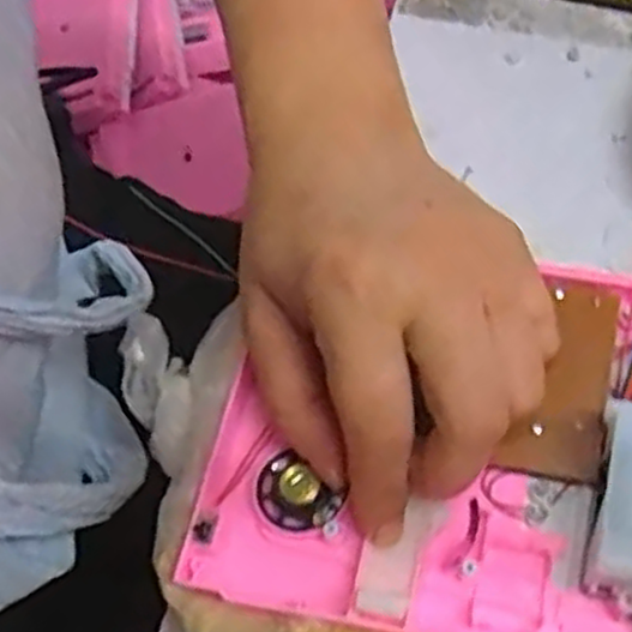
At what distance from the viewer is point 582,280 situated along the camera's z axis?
11.80 inches

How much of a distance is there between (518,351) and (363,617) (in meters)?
0.090

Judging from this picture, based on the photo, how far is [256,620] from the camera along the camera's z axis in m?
0.262

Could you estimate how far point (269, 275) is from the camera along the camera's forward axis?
0.267 m

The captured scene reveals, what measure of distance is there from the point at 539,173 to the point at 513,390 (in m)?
0.176

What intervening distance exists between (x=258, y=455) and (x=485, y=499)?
0.075 m

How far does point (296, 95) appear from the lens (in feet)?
0.962

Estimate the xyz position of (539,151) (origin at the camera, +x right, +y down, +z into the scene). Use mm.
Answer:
(99, -72, 394)

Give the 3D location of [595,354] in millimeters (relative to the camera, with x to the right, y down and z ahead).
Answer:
(95, 13, 293)

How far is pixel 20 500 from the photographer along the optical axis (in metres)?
0.286

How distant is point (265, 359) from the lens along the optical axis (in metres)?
0.276

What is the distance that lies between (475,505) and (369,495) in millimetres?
45

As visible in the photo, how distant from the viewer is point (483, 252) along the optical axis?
0.860 ft

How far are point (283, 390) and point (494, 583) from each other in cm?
8.8

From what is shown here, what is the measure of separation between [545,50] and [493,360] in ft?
0.720

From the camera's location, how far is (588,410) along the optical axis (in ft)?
0.912

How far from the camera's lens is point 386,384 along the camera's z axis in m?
0.244

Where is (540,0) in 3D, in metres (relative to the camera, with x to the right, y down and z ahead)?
(0.104, -0.144, 0.418)
